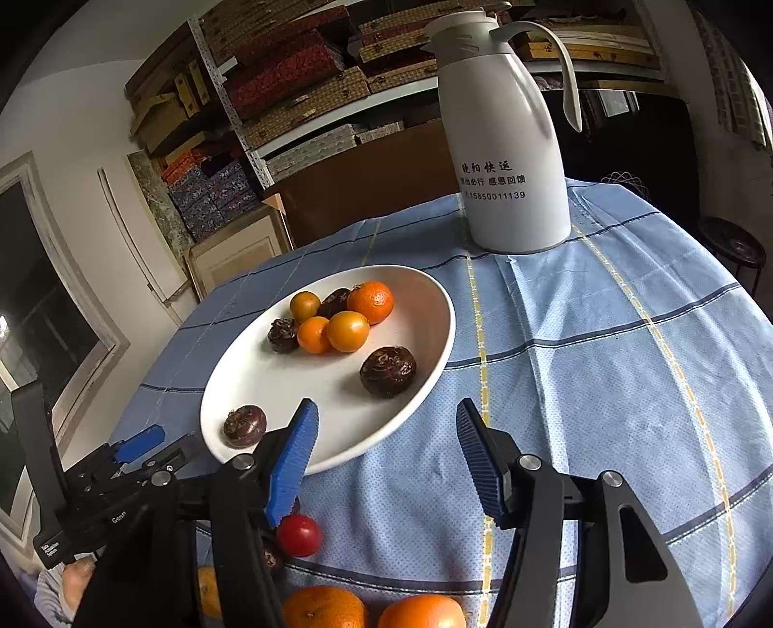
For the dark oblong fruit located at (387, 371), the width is 42 millimeters.
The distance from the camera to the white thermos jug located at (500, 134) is 241 millimeters.
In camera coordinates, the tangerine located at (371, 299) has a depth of 278 millimeters.
